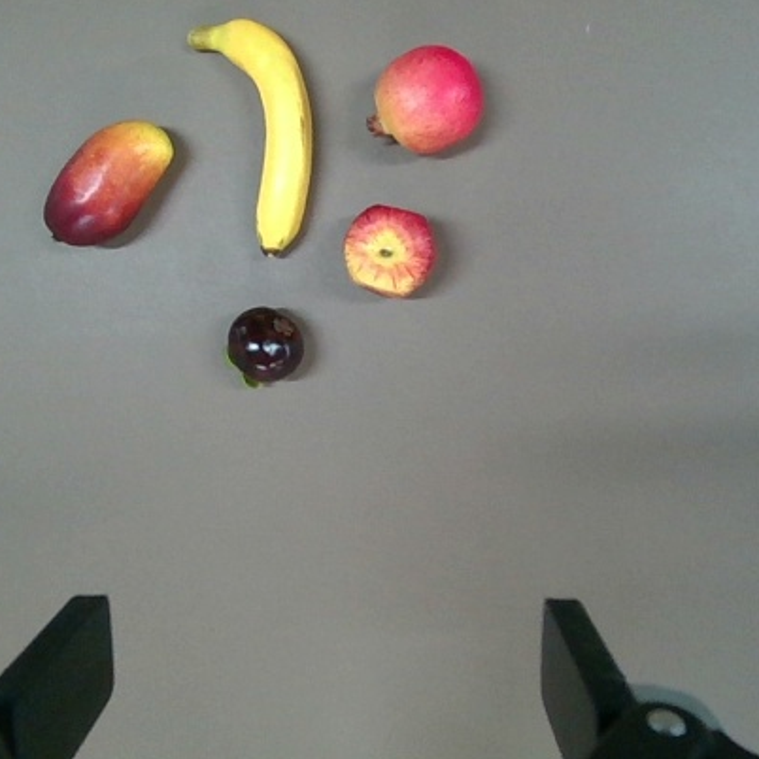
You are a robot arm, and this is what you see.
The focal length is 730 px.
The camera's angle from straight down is 10 degrees.
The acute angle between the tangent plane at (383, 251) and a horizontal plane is 5 degrees.
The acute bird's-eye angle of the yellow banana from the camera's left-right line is 70 degrees.
